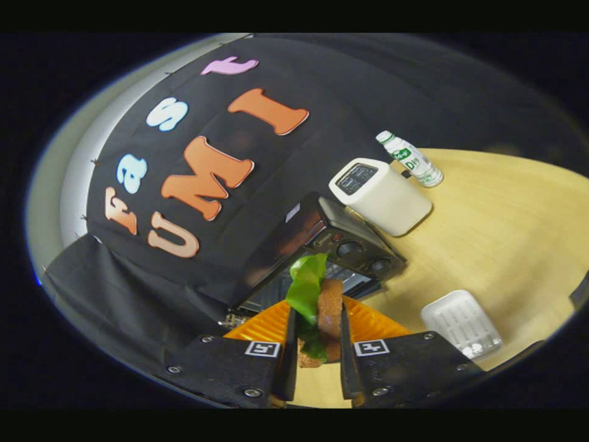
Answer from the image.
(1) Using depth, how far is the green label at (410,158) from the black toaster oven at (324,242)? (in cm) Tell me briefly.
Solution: The green label at (410,158) and the black toaster oven at (324,242) are 28.6 cm apart.
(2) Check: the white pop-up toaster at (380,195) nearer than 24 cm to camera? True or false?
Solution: false
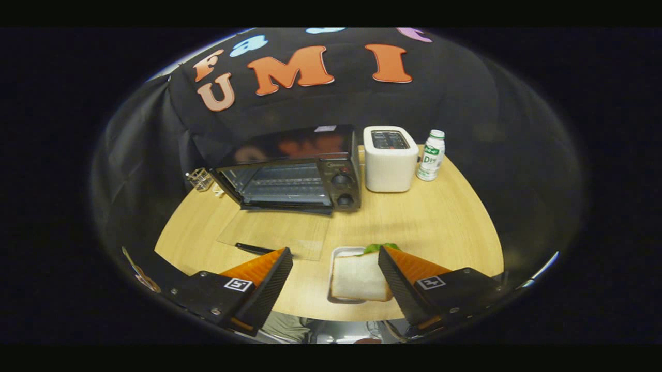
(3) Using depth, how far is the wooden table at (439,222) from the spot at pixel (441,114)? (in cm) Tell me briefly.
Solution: The wooden table at (439,222) and the spot at pixel (441,114) are 52.8 cm apart.
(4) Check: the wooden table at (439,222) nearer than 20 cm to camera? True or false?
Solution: false
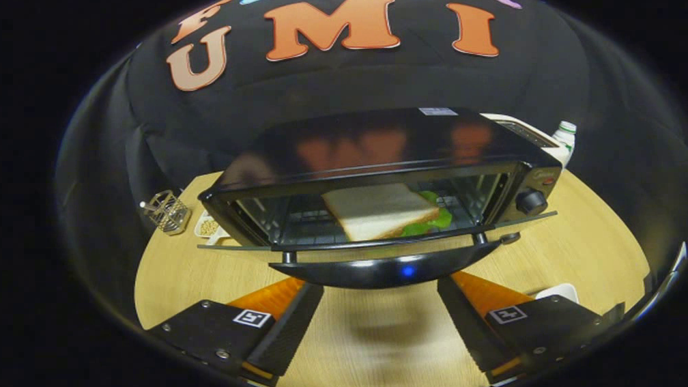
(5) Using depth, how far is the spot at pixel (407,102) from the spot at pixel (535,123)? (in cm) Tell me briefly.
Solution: The spot at pixel (407,102) and the spot at pixel (535,123) are 47.5 cm apart.
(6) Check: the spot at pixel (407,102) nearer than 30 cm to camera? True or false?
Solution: false
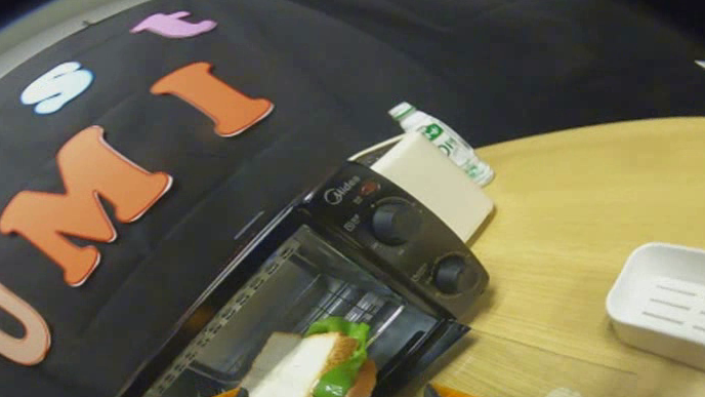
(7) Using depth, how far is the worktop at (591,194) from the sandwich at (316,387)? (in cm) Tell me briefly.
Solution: The worktop at (591,194) and the sandwich at (316,387) are 32.8 cm apart.
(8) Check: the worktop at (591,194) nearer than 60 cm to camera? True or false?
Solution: true
